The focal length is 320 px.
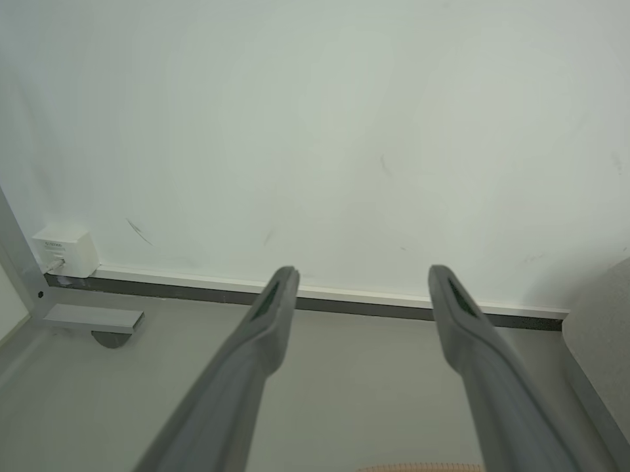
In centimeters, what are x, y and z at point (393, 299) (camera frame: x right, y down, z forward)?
(17.7, 14.5, 70.5)

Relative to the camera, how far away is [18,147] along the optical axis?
0.61m

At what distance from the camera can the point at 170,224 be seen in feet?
2.17

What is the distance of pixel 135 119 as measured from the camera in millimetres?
564

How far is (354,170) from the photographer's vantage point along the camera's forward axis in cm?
56.9

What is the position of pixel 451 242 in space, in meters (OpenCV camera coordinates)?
(0.277, 0.014, 0.625)

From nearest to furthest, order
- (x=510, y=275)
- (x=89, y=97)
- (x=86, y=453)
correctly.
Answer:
(x=86, y=453) → (x=89, y=97) → (x=510, y=275)

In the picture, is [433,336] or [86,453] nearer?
[86,453]

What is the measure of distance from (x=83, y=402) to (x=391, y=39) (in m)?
0.76

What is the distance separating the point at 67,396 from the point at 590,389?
904mm

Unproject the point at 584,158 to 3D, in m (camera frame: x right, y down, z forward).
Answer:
(0.475, -0.139, 0.509)

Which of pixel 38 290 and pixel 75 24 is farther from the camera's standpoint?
pixel 38 290

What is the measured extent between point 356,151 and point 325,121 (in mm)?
70

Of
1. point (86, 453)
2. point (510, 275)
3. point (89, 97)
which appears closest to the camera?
point (86, 453)

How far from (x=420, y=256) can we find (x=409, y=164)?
203 millimetres

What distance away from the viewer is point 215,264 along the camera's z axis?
0.71m

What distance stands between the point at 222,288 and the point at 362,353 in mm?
334

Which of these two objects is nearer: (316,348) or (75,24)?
(75,24)

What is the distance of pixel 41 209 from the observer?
67.3 cm

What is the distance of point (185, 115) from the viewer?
1.811ft

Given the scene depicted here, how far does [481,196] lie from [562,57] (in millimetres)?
243

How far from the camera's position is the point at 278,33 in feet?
1.57

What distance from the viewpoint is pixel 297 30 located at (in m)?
0.47
